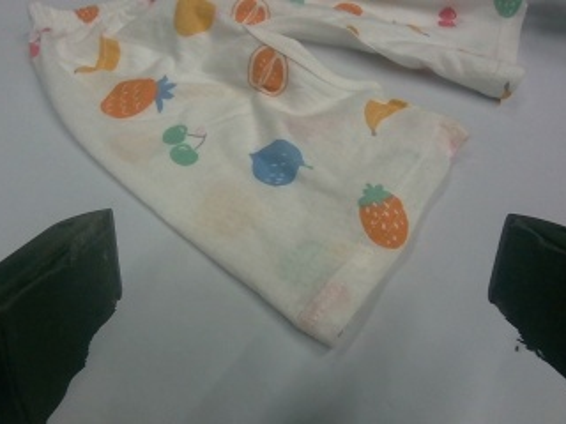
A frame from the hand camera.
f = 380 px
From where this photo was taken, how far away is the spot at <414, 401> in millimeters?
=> 134
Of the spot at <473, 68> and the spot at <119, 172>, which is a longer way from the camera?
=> spot at <473, 68>
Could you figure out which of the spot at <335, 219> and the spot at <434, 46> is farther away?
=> spot at <434, 46>
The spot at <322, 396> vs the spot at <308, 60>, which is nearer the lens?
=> spot at <322, 396>
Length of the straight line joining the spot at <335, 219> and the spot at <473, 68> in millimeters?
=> 165
